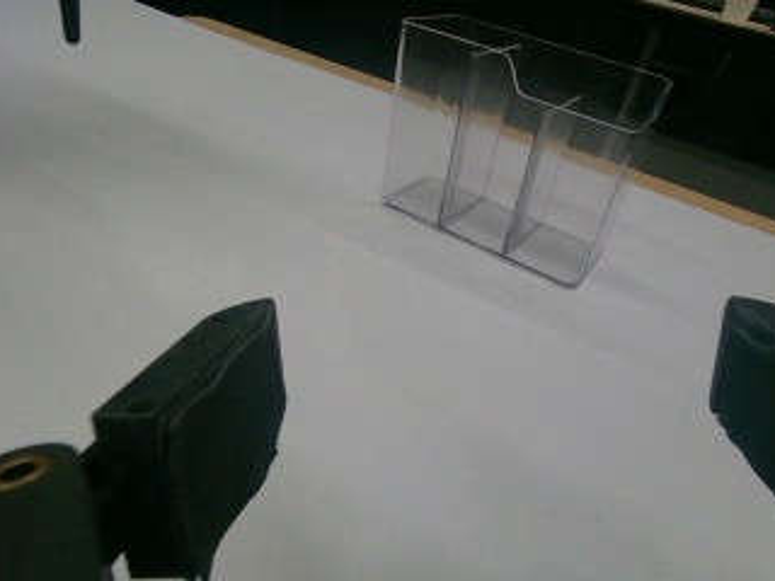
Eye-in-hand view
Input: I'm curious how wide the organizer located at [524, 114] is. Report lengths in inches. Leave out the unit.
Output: 4.9
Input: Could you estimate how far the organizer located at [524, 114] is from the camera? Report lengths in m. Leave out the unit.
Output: 0.246
